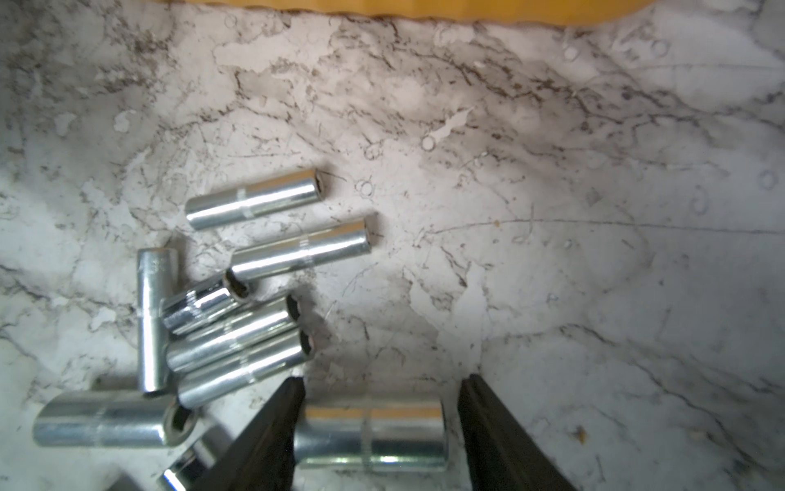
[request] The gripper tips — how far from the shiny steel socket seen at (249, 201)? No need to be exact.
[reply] roughly 8 centimeters
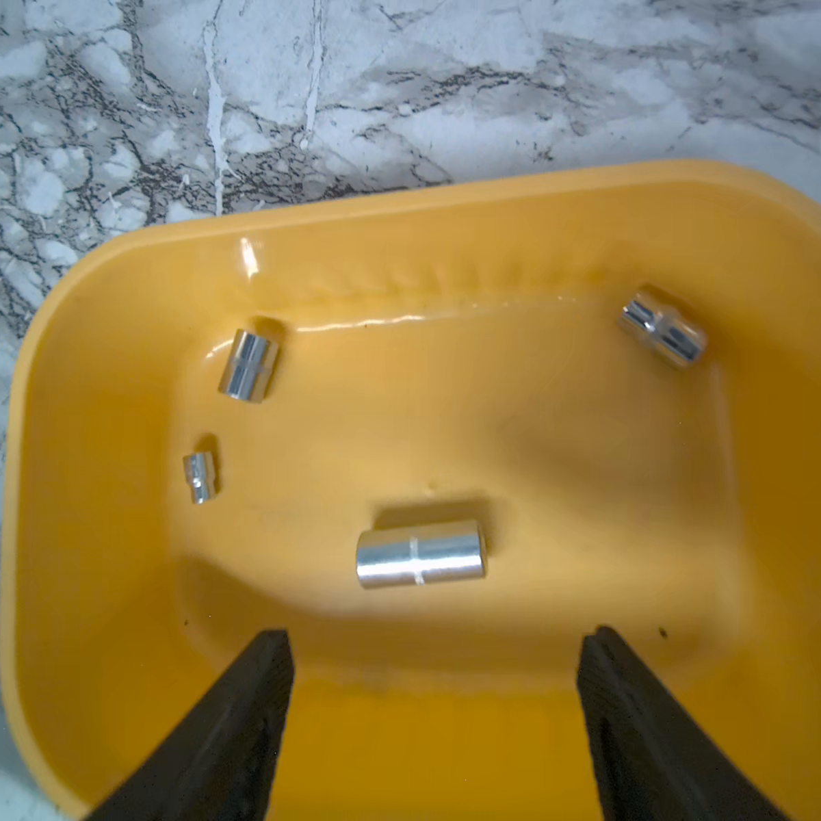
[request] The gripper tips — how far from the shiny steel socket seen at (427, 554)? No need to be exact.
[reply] roughly 7 centimeters
